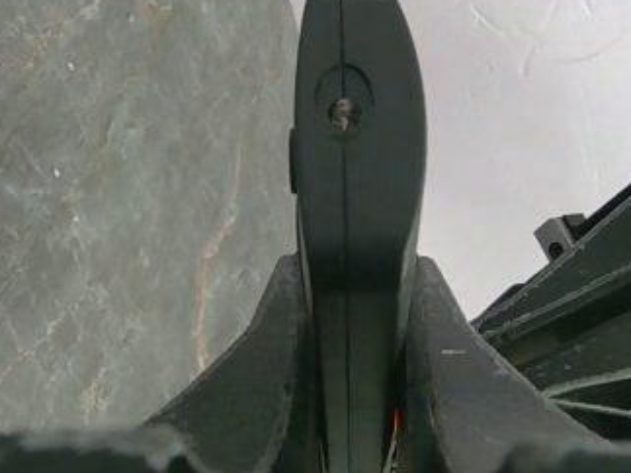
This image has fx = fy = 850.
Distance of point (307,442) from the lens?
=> 9.0 cm.
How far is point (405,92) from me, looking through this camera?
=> 9.0 cm.
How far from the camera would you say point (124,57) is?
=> 46.4 cm.
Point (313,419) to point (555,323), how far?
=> 11.8 cm.
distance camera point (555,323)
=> 20.0 cm.
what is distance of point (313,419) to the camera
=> 9.7 cm.
